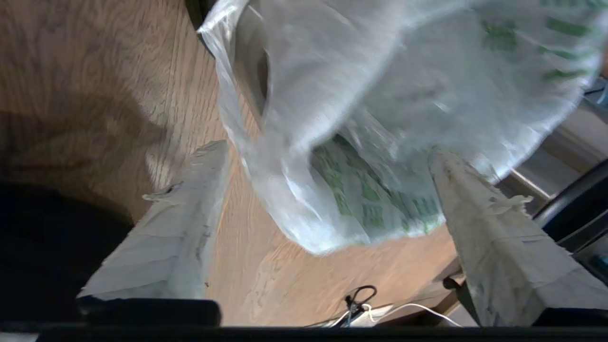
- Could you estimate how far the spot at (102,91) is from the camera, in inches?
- 14.8 in
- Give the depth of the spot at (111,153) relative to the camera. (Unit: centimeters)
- 43.3 cm
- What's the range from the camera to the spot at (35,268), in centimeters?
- 26.4 cm
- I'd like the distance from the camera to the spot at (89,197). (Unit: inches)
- 18.2 in
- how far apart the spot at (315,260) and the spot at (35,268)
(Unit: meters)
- 0.670 m
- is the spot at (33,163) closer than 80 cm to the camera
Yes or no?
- yes
